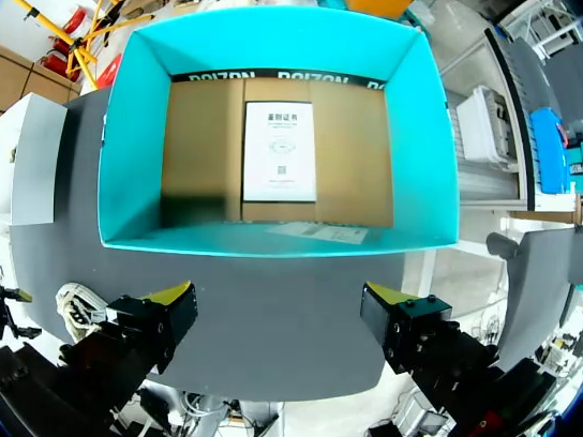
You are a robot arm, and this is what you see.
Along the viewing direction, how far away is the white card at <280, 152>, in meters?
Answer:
0.345 m
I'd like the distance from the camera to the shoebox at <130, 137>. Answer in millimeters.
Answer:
240 mm
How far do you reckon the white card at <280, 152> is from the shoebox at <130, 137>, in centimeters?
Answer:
22.4 cm
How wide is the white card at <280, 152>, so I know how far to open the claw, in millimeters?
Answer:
109 mm
